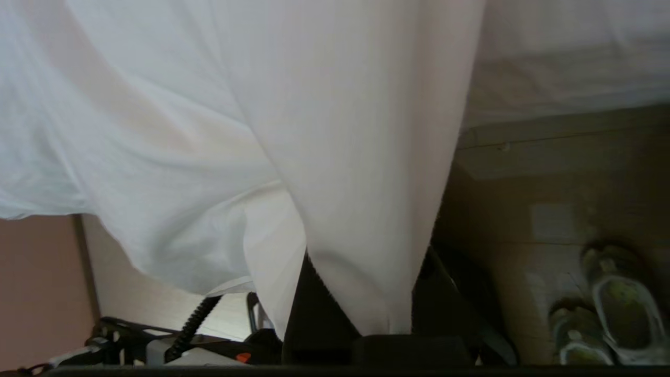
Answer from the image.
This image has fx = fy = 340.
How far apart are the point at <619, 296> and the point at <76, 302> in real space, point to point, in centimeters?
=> approx 200.2 centimeters
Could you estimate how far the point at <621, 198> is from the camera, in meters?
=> Roughly 0.652 meters from the viewpoint.
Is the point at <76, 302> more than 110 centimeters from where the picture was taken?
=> yes
